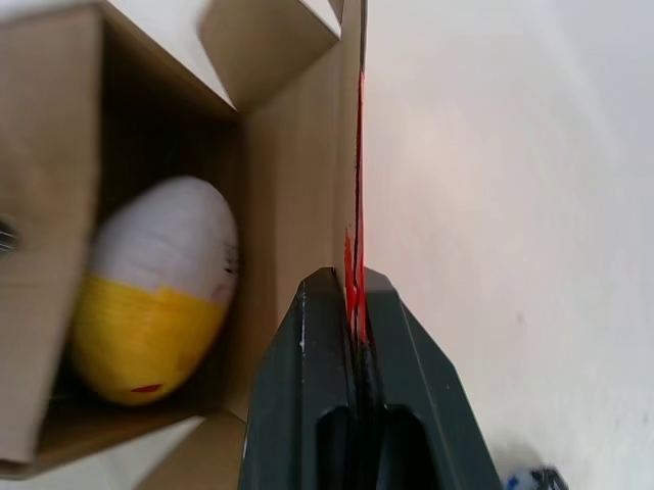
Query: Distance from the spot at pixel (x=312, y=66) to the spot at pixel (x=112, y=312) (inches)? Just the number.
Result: 4
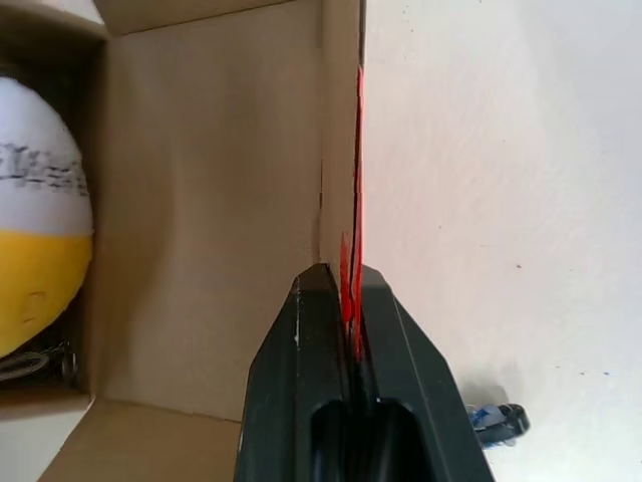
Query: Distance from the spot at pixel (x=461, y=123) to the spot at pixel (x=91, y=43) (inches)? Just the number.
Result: 6
